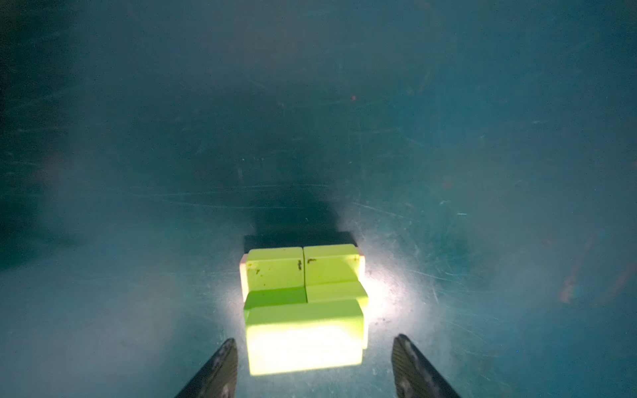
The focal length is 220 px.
How far apart are the spot at (91,174) and the spot at (291,337) in real space, point to point?
Answer:
13.8 cm.
From this vantage point, how far off is the spot at (291,337)?
Answer:
10.3 cm.
depth from camera for the spot at (572,301)
Answer:
18.1 cm.
What depth does the camera see the spot at (288,94) at?
Answer:
12.4 cm.
